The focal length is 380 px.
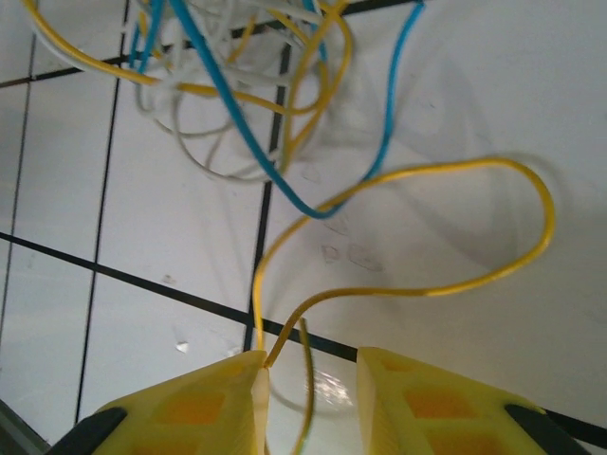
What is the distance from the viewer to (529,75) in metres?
0.085

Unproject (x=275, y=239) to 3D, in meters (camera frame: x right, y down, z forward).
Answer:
(-0.009, 0.003, 0.121)

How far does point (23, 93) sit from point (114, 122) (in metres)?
0.112

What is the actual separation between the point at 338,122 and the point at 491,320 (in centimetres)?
6.7

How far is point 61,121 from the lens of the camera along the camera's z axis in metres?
0.206

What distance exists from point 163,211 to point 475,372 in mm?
124

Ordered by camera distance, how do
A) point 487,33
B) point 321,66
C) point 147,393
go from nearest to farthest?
point 147,393 → point 487,33 → point 321,66

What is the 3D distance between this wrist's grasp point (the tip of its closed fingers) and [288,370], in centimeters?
2.5

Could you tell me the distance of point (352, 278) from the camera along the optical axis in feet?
0.347

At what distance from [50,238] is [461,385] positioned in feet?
0.715

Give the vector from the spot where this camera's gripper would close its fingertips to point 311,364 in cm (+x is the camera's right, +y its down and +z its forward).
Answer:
(0.0, 0.5, 1.8)

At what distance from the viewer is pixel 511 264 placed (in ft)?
0.276

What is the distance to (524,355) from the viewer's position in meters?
0.082

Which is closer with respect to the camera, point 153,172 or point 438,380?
point 438,380

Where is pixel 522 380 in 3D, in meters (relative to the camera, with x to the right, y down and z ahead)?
(0.049, 0.033, 0.082)

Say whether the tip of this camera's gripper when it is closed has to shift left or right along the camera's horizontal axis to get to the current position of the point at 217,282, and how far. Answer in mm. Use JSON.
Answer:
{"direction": "left", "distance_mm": 33}

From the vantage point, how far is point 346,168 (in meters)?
0.109

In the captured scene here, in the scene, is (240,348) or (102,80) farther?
(102,80)

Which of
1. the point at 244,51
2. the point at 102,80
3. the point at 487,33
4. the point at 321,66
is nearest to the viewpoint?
the point at 487,33

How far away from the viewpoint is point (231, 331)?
129 millimetres

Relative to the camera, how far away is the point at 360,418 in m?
0.092

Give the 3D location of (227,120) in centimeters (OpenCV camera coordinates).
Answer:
(-2.8, -4.0, 13.6)

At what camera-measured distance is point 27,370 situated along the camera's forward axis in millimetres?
212

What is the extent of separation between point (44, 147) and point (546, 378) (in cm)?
25.8

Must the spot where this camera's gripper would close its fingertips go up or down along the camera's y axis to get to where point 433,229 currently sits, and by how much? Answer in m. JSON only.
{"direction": "up", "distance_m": 0.035}

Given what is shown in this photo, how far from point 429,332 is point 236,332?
0.213ft

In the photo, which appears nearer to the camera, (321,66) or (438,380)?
(438,380)
